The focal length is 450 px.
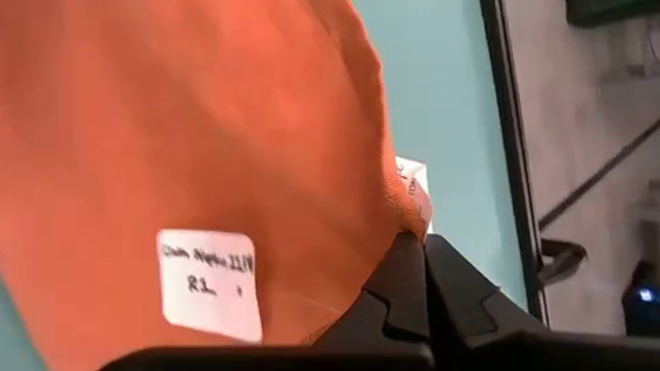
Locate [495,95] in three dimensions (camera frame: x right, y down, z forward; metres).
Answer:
(0.183, -0.099, 0.480)

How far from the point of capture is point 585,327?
268.2 centimetres

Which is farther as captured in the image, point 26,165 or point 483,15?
point 483,15

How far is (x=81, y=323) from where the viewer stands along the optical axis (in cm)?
21.8

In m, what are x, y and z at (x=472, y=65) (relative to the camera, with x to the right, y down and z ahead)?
(0.148, -0.125, 0.452)

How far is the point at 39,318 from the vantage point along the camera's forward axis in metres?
0.218

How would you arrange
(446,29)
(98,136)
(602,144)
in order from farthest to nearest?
(602,144) → (446,29) → (98,136)

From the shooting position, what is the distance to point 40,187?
8.27 inches

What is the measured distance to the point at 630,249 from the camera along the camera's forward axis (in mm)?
3166

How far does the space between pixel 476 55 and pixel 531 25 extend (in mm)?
2149

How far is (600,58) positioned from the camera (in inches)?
110.90

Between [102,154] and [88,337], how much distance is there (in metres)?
0.086

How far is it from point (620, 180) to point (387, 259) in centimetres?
361.8

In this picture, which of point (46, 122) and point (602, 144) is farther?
point (602, 144)

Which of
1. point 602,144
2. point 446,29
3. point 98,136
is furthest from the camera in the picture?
point 602,144

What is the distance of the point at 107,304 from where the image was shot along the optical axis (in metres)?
0.215

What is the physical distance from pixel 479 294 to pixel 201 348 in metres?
0.049

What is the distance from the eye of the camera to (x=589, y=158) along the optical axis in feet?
8.938

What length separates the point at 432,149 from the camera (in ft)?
1.345

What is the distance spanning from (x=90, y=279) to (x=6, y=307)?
41 mm

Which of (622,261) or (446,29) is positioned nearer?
(446,29)

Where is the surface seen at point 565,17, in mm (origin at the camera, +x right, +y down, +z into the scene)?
(1392, -996, 2509)

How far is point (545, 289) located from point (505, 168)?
14.8cm
